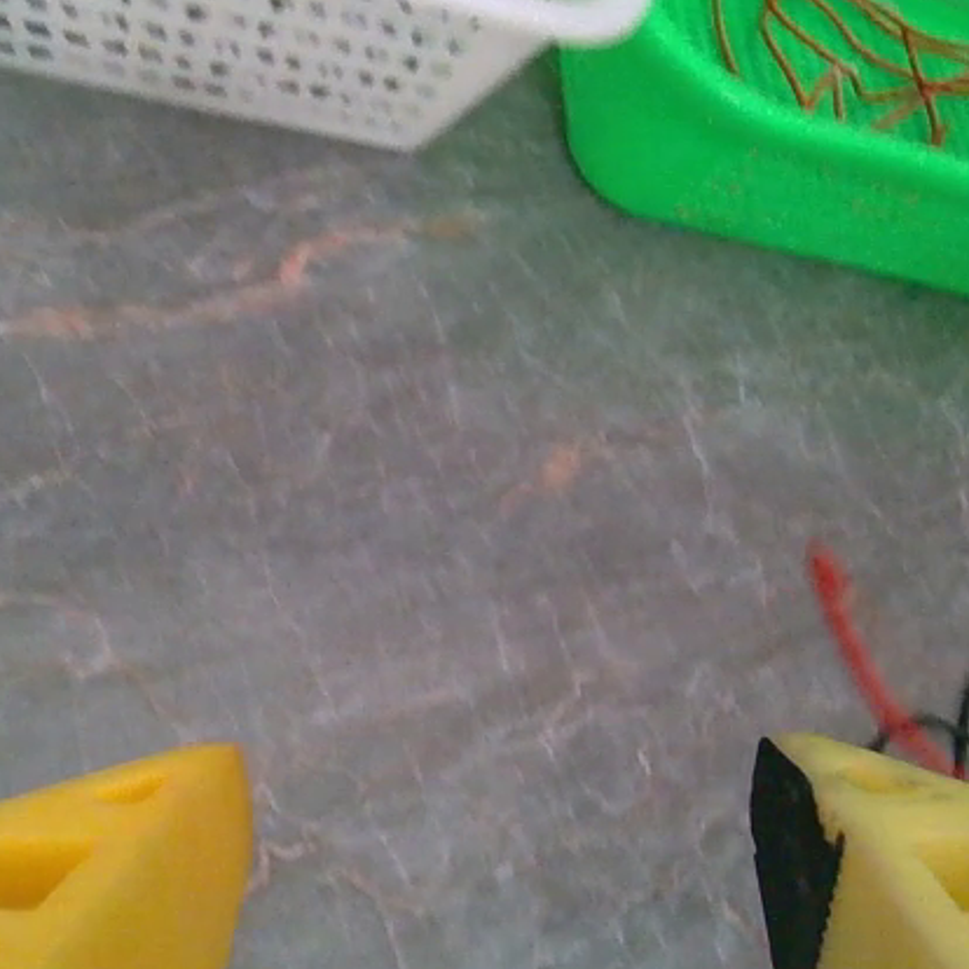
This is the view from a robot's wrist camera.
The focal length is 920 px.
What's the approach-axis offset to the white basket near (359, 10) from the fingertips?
Something like 0.208 m.
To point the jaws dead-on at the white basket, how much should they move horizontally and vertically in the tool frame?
0.039 m left and 0.070 m up, roughly.
